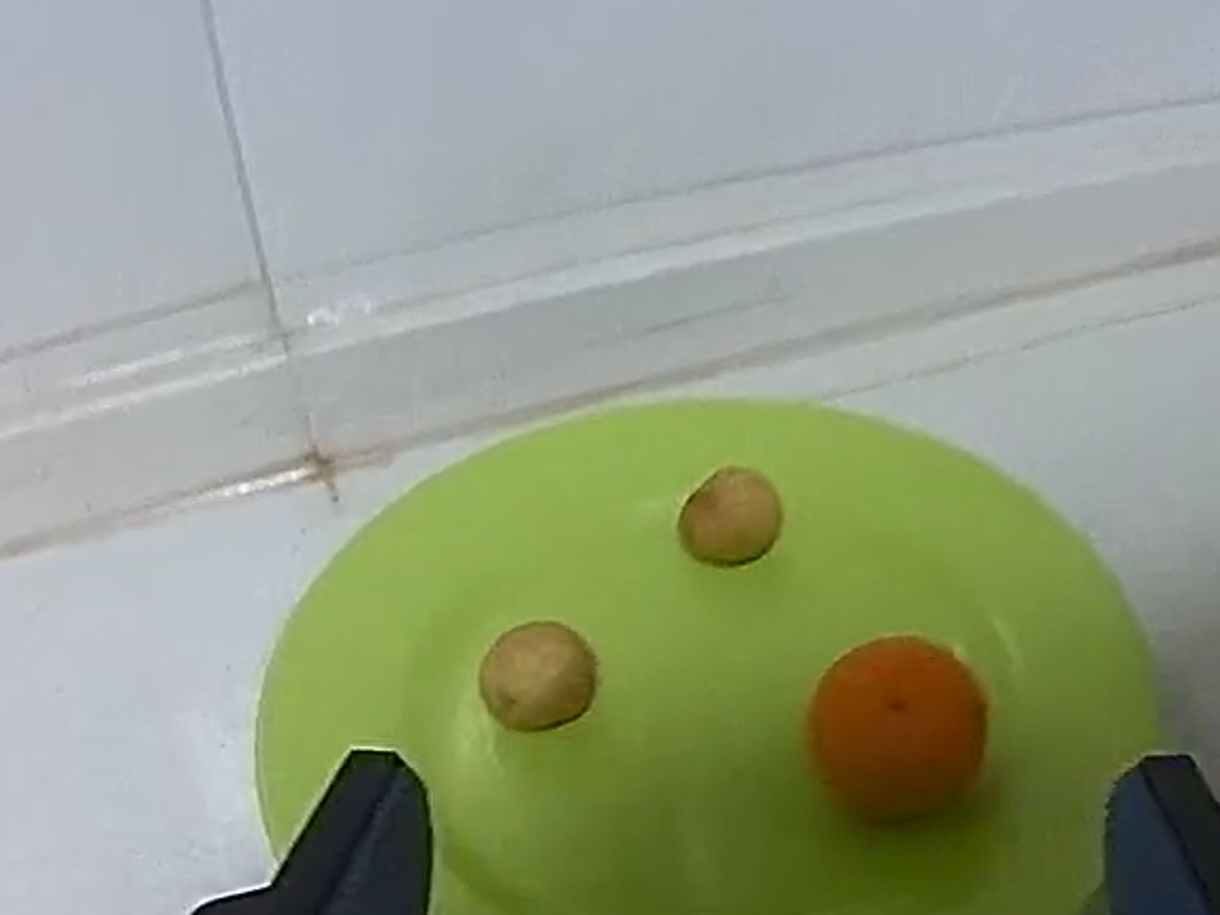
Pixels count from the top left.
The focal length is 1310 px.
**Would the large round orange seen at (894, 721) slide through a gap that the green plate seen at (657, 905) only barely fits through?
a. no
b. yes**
b. yes

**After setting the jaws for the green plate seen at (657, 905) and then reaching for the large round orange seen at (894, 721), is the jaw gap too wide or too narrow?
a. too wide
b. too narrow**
a. too wide

